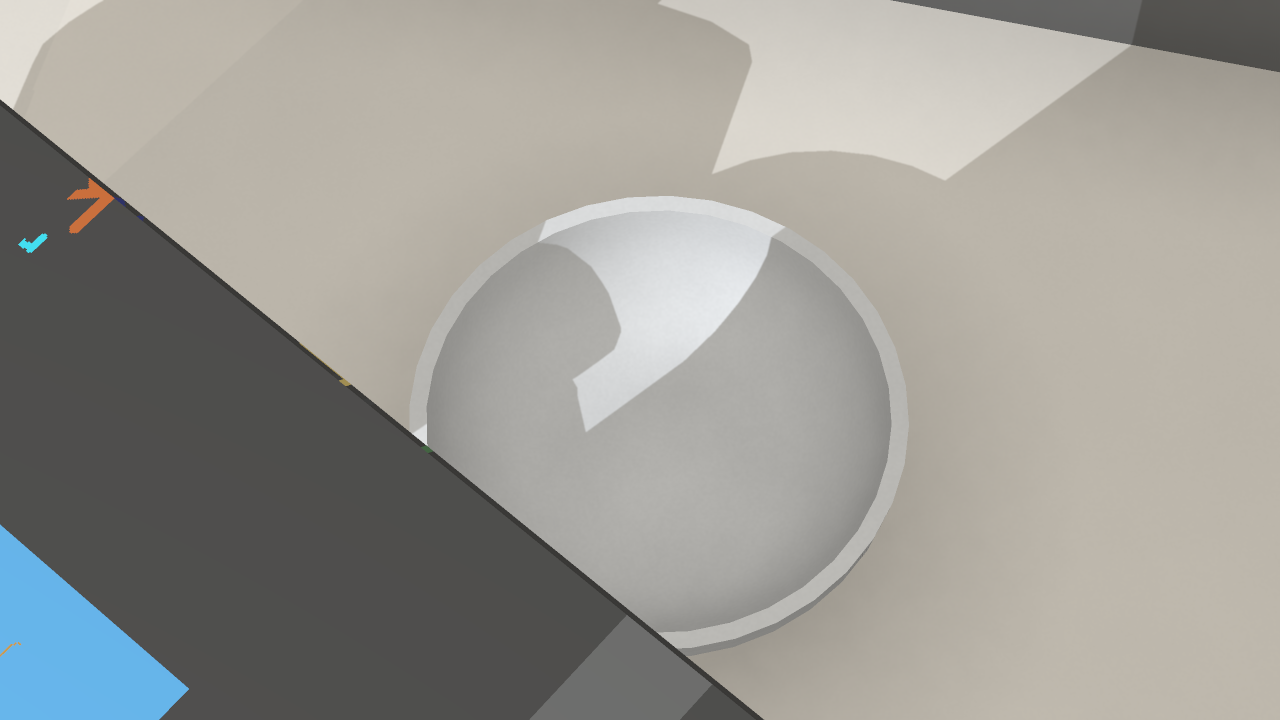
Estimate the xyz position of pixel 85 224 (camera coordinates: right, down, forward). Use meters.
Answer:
(-0.063, -0.015, 0.361)

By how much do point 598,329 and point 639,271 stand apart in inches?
0.52

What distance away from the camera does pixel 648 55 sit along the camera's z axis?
0.618m

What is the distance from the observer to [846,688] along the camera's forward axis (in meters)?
0.561

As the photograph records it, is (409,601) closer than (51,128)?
Yes

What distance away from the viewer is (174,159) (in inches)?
24.01

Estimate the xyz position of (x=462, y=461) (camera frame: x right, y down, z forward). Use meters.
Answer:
(-0.031, 0.018, 0.566)

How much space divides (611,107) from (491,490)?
0.087 m

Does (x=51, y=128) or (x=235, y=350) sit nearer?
(x=235, y=350)

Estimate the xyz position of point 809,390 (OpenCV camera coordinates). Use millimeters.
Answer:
(31, 5, 577)

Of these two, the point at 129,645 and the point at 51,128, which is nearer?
the point at 129,645

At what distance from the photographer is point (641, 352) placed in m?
0.585

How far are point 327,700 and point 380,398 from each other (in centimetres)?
25.3

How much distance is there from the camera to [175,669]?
0.337 m

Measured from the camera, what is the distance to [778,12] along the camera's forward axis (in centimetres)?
62.2

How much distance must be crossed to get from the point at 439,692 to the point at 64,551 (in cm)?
4.4

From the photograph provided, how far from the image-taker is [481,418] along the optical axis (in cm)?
57.3

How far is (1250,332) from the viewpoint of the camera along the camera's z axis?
0.590 m

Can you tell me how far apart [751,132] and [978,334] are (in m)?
0.060

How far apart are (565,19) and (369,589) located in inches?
11.64

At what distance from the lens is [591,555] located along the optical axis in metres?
0.569
